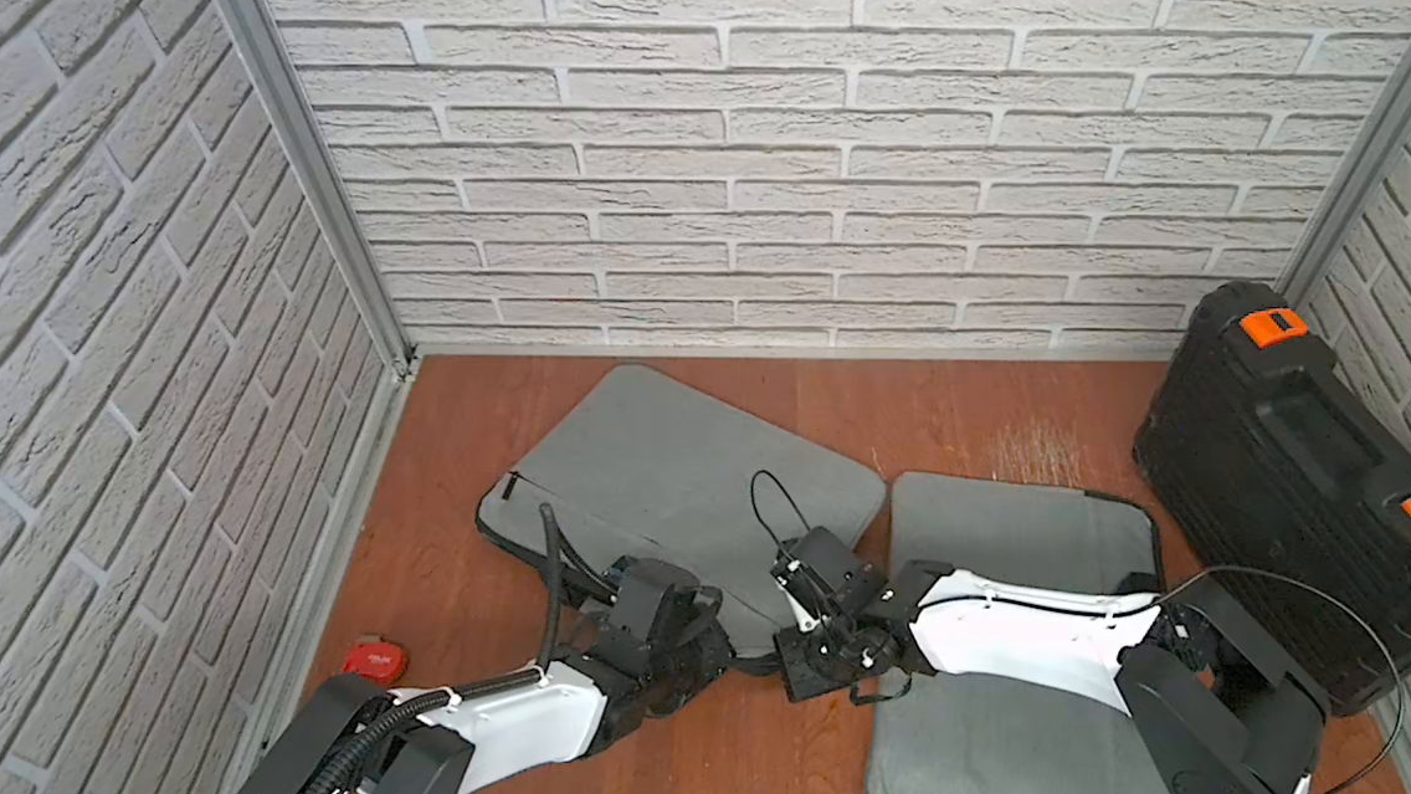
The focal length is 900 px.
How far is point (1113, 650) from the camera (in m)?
0.528
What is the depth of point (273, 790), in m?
0.461
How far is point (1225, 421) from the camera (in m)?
0.901
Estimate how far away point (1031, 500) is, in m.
1.054
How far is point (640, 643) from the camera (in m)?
0.719
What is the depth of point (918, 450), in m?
1.141
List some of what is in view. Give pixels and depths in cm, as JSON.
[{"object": "grey laptop sleeve", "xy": [1065, 768], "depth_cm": 84.6}, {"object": "black plastic tool case", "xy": [1263, 459], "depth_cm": 87.7}]
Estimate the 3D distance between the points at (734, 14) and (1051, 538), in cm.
65.4
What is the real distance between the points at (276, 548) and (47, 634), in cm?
32.0
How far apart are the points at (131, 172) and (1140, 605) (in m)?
0.856
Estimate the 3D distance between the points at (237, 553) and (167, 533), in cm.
11.2
